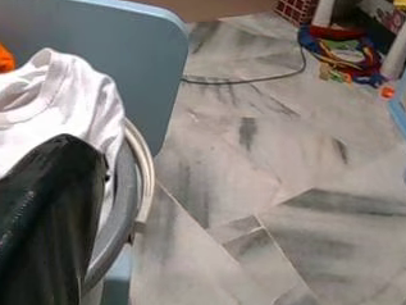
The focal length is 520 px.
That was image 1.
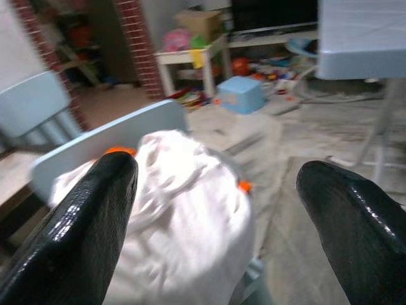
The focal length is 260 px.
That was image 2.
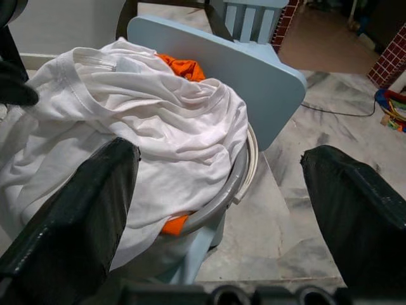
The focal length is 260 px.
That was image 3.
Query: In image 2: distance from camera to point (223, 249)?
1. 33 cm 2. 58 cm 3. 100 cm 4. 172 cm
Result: 1
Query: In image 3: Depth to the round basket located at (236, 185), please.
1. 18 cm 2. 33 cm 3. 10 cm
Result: 2
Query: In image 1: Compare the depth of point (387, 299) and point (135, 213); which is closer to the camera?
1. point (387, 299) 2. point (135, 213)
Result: 2
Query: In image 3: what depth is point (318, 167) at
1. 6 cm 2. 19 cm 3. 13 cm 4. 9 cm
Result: 4
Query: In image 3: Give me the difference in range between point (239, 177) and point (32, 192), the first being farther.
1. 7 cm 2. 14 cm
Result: 1
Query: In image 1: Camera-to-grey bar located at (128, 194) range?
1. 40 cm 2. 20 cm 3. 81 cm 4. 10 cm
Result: 1
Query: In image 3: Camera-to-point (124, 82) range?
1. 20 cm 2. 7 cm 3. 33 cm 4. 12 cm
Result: 3
